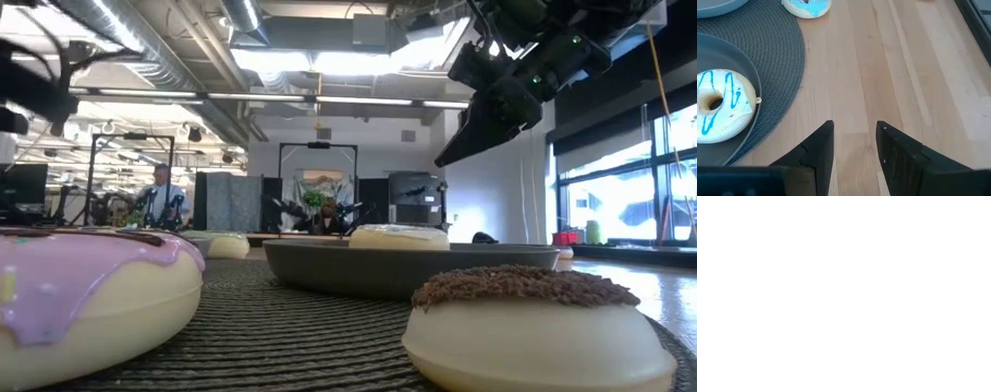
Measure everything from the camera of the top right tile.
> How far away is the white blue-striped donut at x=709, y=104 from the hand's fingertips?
0.175 metres.
